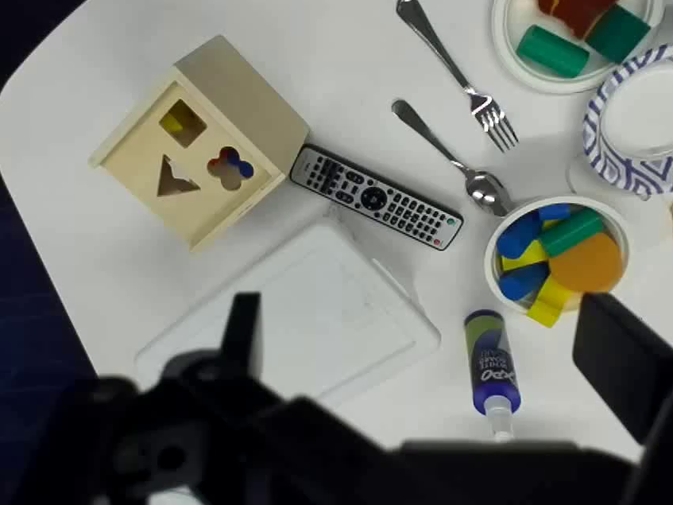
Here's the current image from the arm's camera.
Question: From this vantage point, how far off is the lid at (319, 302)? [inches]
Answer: 24.7 inches.

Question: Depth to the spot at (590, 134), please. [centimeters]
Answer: 59.3 centimeters.

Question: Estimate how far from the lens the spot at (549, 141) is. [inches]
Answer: 25.1 inches.

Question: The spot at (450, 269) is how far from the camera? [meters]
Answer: 0.730 meters.

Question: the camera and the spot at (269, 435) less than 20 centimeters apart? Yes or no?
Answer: Yes.

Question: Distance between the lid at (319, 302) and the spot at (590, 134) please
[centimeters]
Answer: 32.3 centimeters.

